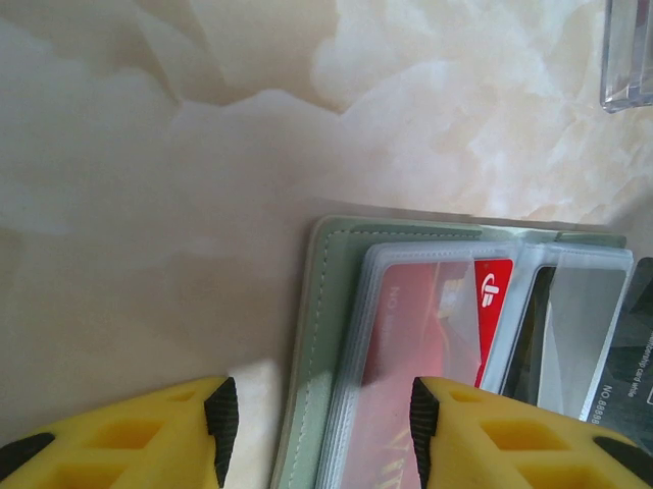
Input: Depth reading at the dark card at (639, 367), in millimetres?
Output: I'd say 172 millimetres.
Input: left or right of the jaws: the dark card at (639, 367)
Output: From what I can see, right.
